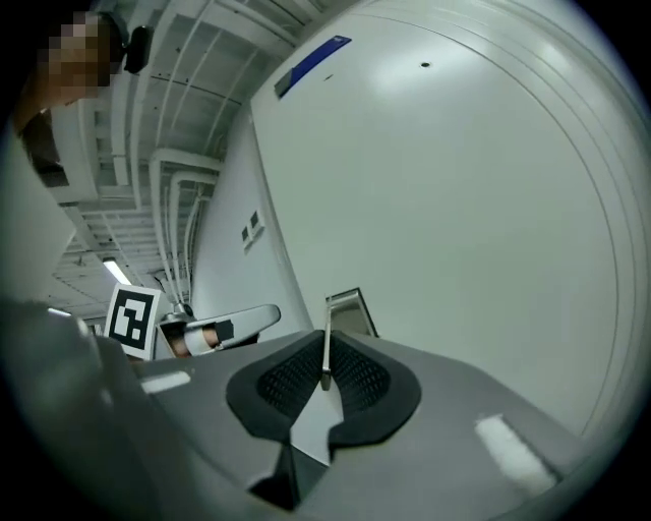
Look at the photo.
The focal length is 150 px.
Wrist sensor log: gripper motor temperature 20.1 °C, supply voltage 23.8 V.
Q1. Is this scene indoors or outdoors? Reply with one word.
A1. Indoors

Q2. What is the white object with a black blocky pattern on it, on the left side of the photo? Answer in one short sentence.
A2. It is a square fiducial marker, like those used for tracking.

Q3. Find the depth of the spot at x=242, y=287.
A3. The depth of the spot at x=242, y=287 is 0.675m.

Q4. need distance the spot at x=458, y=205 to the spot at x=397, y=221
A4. Between the spot at x=458, y=205 and the spot at x=397, y=221, the distance is 0.084m.

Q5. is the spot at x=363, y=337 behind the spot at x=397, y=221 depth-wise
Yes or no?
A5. no

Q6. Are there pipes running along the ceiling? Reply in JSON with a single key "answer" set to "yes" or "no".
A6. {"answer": "yes"}

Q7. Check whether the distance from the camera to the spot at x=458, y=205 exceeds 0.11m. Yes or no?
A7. yes

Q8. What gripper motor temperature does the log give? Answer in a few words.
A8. 20.1 °C

